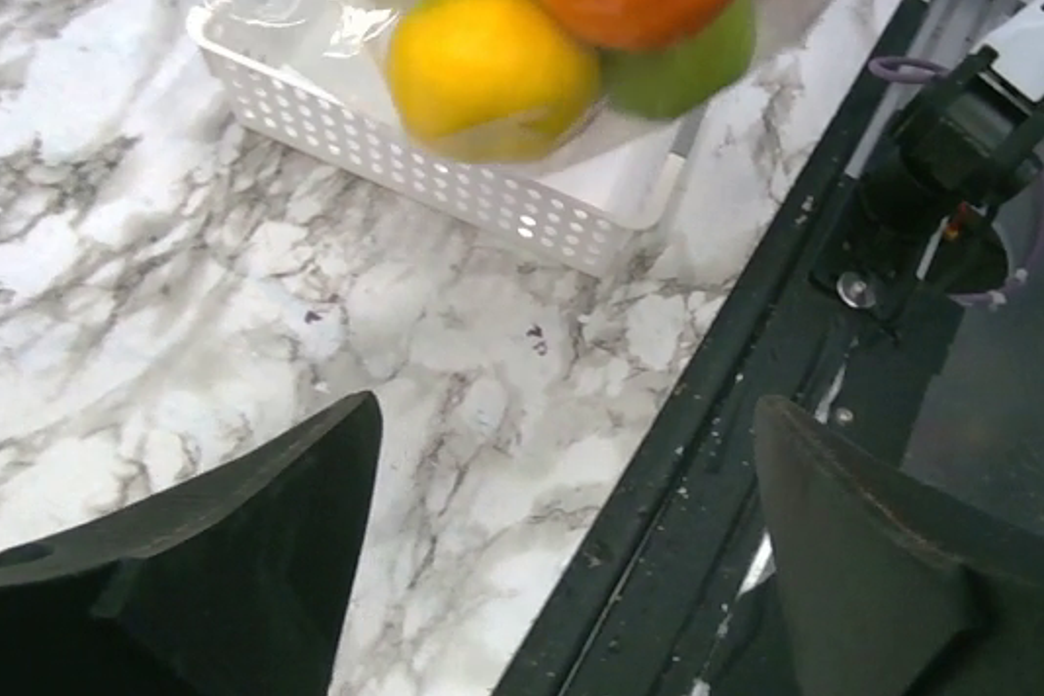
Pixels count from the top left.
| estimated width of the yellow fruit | 0.068 meters |
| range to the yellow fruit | 0.246 meters |
